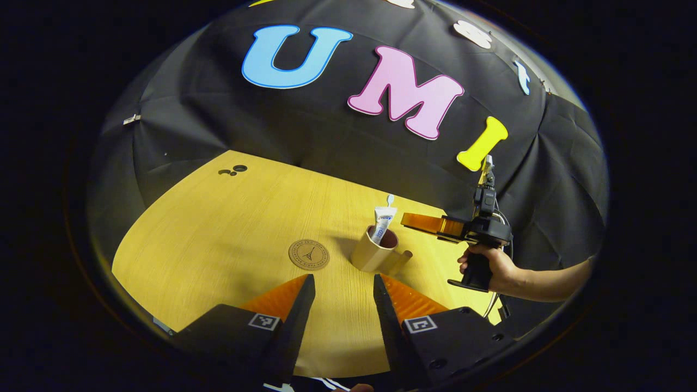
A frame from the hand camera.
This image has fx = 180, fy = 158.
> Give me the depth of point (223, 295).
roughly 20.6 cm
> is point (208, 164) further away than 30 cm from cam
Reply YES or NO.
YES
> Point (281, 139) closer than 90 cm to the lens? Reply YES or NO.
YES
> How far off is point (249, 173) from whoever took this picture?
roughly 53.7 cm
